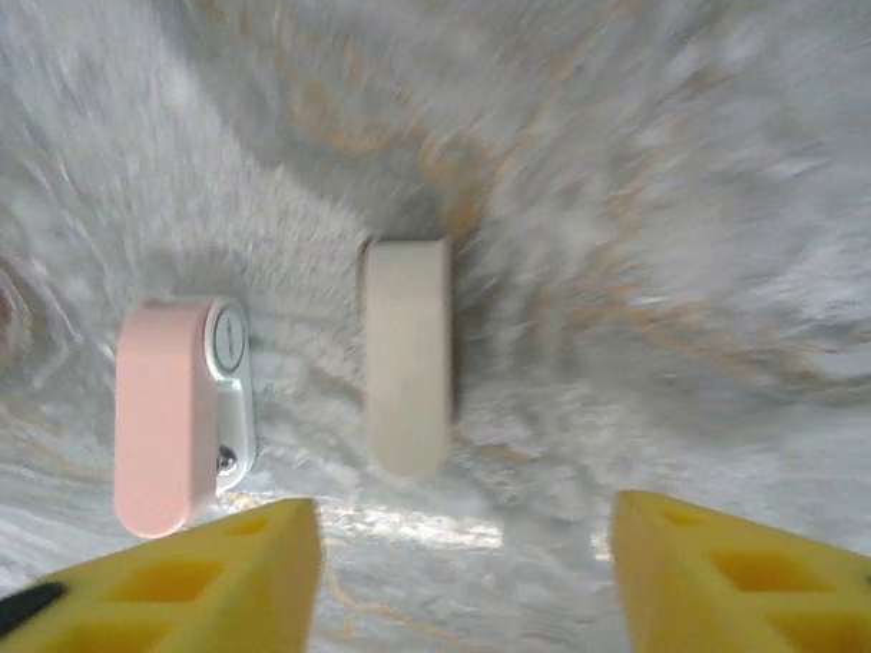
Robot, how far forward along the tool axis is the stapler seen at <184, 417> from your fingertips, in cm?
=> The along-axis distance from the fingertips to the stapler seen at <184, 417> works out to 5.6 cm.
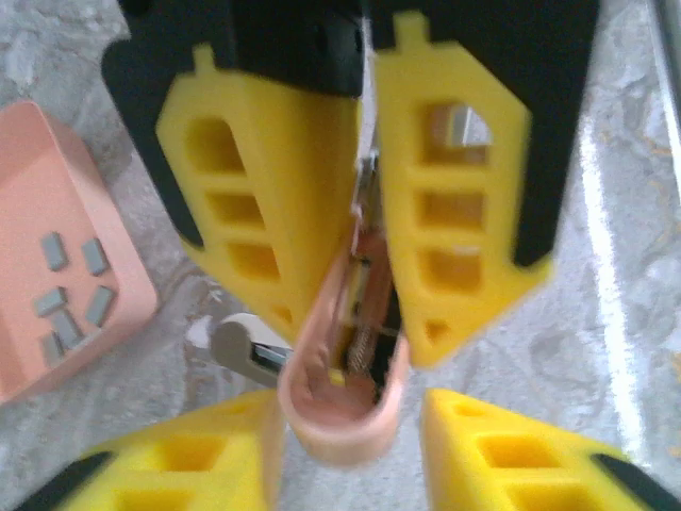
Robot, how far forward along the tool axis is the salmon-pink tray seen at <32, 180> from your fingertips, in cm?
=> The along-axis distance from the fingertips to the salmon-pink tray seen at <32, 180> works out to 24.7 cm.
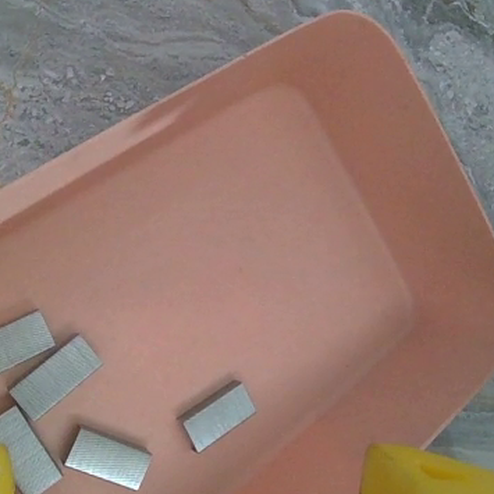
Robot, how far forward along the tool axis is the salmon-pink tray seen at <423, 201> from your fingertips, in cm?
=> The along-axis distance from the fingertips to the salmon-pink tray seen at <423, 201> works out to 12.4 cm.
